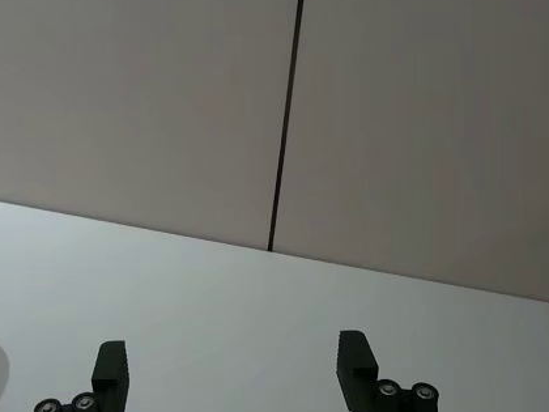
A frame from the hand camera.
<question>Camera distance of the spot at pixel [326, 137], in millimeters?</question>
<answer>486</answer>
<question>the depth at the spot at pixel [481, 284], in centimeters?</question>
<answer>53.7</answer>
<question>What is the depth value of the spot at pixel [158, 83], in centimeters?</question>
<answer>48.0</answer>
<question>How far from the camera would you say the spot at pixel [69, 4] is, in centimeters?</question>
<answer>45.3</answer>
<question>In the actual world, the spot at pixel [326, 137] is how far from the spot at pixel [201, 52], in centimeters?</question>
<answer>13.8</answer>
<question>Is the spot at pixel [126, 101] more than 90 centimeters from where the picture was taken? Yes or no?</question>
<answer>No</answer>
